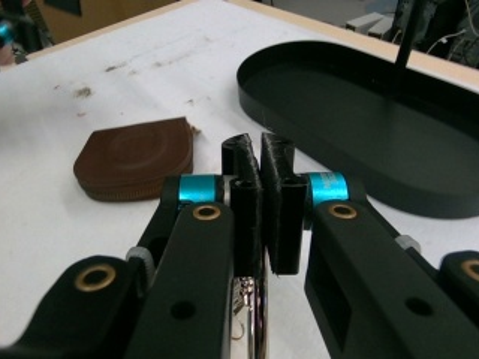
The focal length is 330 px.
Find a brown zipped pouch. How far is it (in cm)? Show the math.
Position in the image: (136, 156)
Edge pixels: (74, 172), (192, 154)
Span in pixels = √((192 - 74)² + (172 - 154)²) = 119 px
Real span ≈ 10.7 cm
Depth = focal length × real span / span in pixels = 330 × 10.7 / 119 = 29.7 cm
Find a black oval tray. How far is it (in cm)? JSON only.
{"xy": [389, 190], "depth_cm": 25.1}
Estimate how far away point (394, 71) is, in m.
0.344
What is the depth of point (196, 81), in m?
0.429
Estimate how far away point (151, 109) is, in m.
0.392
